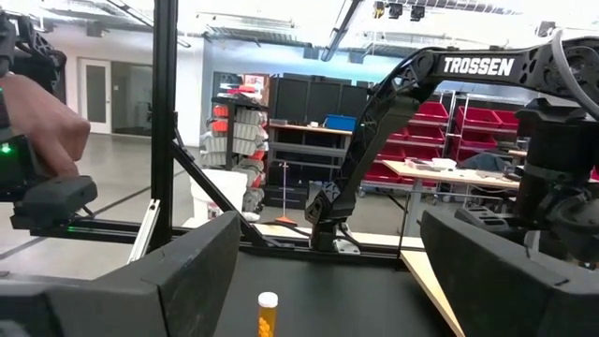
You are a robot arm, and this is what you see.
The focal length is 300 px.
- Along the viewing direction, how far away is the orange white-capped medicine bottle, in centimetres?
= 41.2
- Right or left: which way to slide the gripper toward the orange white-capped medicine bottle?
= left
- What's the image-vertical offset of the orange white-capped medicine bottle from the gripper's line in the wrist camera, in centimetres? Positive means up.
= -25.4
